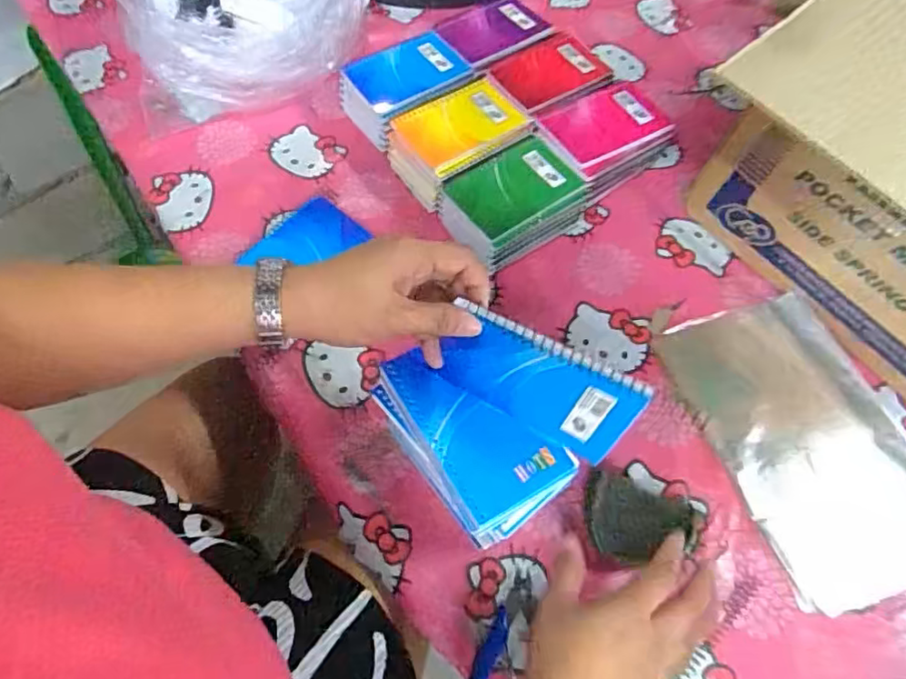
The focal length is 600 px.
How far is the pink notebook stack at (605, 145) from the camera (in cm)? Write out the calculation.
Edges: (562, 159), (652, 101)
Physical size: about 12.0 cm
Apparent size = sqrt((652 - 562)^2 + (159 - 101)^2) = 107 px
Depth = focal length * physical size / apparent size = 600 * 12.0 / 107 = 67.3 cm
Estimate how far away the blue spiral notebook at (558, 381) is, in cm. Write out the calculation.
Edges: (443, 341), (627, 430)
Physical size: about 13.3 cm
Apparent size = sqrt((627 - 443)^2 + (430 - 341)^2) = 204 px
Depth = focal length * physical size / apparent size = 600 * 13.3 / 204 = 39.1 cm
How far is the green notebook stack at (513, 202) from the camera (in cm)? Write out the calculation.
Edges: (451, 236), (571, 167)
Physical size: about 14.5 cm
Apparent size = sqrt((571 - 451)^2 + (236 - 167)^2) = 138 px
Depth = focal length * physical size / apparent size = 600 * 14.5 / 138 = 63.0 cm
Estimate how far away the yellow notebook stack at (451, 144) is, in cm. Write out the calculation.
Edges: (398, 177), (503, 90)
Physical size: about 15.0 cm
Apparent size = sqrt((503 - 398)^2 + (177 - 90)^2) = 136 px
Depth = focal length * physical size / apparent size = 600 * 15.0 / 136 = 66.2 cm
